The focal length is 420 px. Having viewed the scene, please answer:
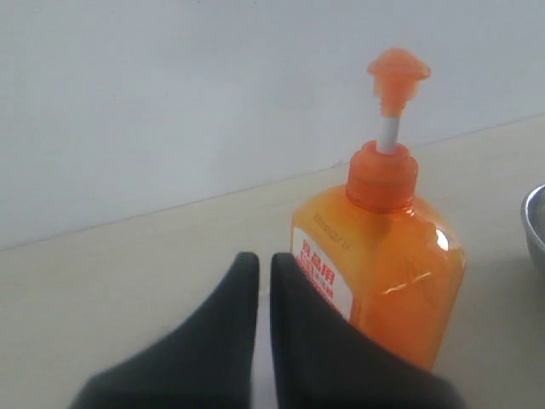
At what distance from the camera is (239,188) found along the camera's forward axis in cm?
63.8

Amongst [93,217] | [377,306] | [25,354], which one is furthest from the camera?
[93,217]

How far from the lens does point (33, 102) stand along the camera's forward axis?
0.47 metres

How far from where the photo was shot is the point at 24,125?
0.47 m

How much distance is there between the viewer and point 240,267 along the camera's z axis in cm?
11.6

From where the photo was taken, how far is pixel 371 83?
24.83 inches

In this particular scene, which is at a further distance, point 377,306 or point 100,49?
point 100,49

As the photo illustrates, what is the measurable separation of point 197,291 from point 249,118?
247 mm

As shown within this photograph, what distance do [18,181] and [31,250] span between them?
9.7 centimetres

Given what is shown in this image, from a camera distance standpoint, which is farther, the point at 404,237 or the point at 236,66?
the point at 236,66

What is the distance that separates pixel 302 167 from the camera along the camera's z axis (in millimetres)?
665

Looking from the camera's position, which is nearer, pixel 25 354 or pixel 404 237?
pixel 404 237

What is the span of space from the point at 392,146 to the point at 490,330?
30.2 centimetres

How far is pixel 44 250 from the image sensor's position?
542 millimetres

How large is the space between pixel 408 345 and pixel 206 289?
278mm

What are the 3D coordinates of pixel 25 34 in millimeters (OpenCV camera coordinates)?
(-251, -154, 433)

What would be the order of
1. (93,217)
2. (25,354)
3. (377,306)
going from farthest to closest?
(93,217) > (25,354) > (377,306)

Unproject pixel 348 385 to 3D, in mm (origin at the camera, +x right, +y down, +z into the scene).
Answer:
(12, 30, 63)

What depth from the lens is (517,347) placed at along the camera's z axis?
395 millimetres

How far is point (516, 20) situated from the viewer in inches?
26.12

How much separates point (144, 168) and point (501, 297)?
1.473 ft

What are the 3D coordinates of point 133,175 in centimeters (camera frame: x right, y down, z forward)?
(-18.2, -1.4, 55.6)

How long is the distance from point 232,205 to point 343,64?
257 millimetres
